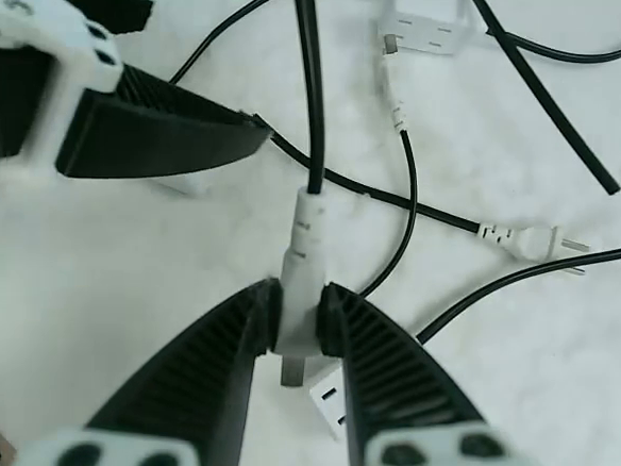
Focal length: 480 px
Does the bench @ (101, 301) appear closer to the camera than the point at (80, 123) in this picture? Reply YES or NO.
NO
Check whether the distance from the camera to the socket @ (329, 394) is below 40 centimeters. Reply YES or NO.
YES
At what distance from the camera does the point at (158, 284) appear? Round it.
~23 centimeters
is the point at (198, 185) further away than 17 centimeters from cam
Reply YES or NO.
YES
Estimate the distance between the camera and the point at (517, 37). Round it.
~27 centimeters
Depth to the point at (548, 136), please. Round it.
~25 centimeters
